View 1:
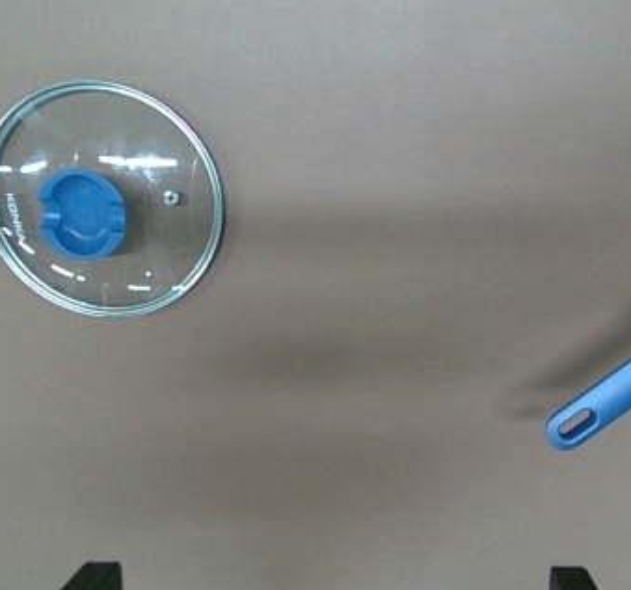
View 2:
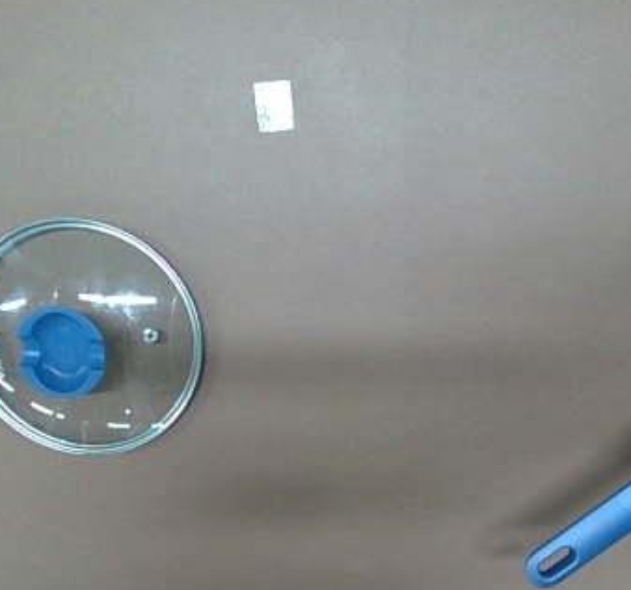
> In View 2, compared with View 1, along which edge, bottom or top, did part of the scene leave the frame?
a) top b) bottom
b) bottom
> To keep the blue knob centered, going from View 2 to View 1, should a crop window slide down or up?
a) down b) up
b) up
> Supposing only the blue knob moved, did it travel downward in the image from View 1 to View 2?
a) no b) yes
b) yes
